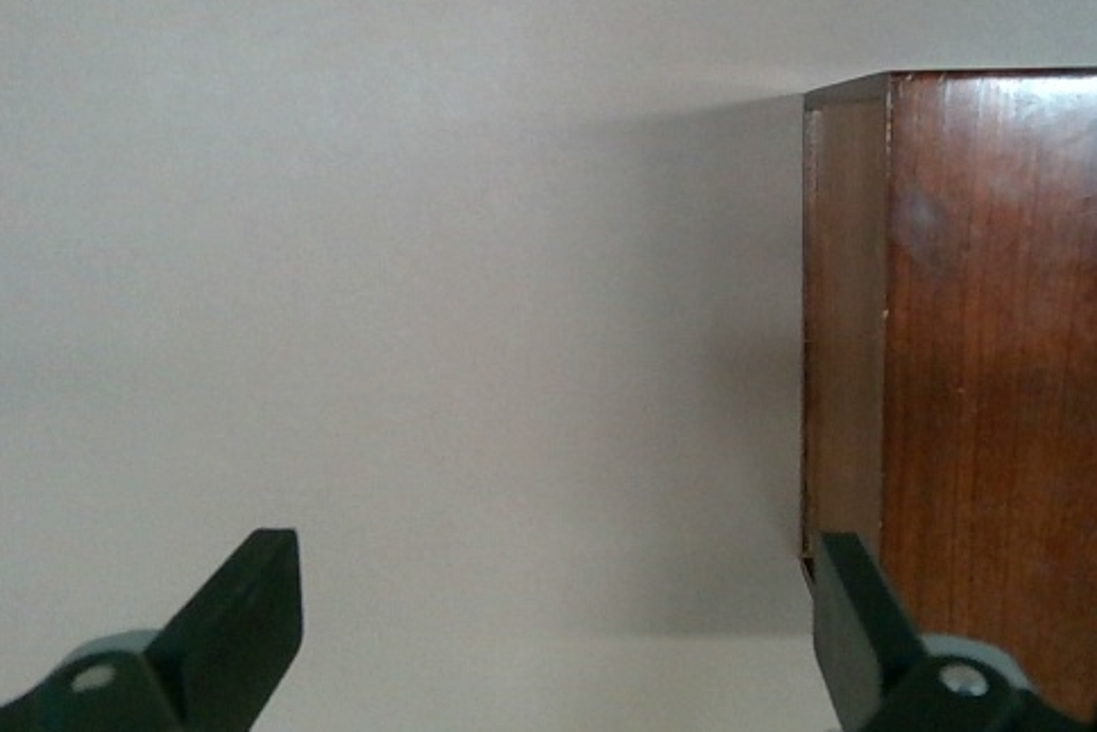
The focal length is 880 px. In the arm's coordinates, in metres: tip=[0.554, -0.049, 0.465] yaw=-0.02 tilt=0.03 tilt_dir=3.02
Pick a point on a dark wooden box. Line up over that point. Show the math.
Dark wooden box: pixel (1066, 406)
Where the gripper would land: (621, 278)
Gap right in the picture ≈ 0.218 m
Gap up in the picture ≈ -0.041 m
Picture right, in the arm's axes = (cos(yaw), sin(yaw)) = (cos(-0.02), sin(-0.02)) = (1.000, -0.020)
Picture up, in the arm's axes = (-sin(yaw), cos(yaw)) = (0.020, 1.000)
Move = gap right × picture right + gap up × picture up = 0.218 × (1.000, -0.020) + (-0.041) × (0.020, 1.000) = (0.217, -0.045) m
Target = tip + move = (0.554, -0.049) + (0.217, -0.045) = (0.771, -0.094) m
Distance to move = √(0.217² + (-0.045)²) = 0.222 m
Lined up to begin with (within 0.02 m)? 0.222 ≥ 0.02, so no
